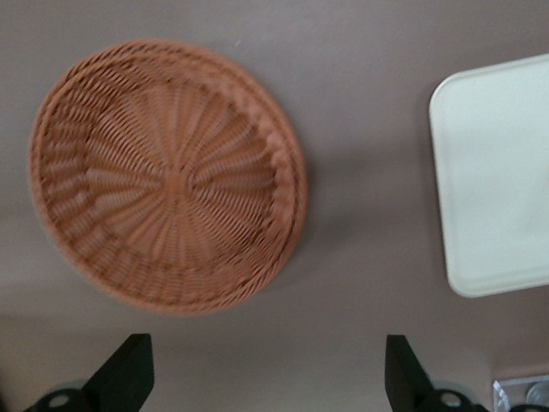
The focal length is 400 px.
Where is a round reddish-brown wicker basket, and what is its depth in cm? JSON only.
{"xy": [165, 173], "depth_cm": 44.8}
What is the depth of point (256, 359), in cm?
53.9
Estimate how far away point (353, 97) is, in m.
0.431
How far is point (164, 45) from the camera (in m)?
0.365
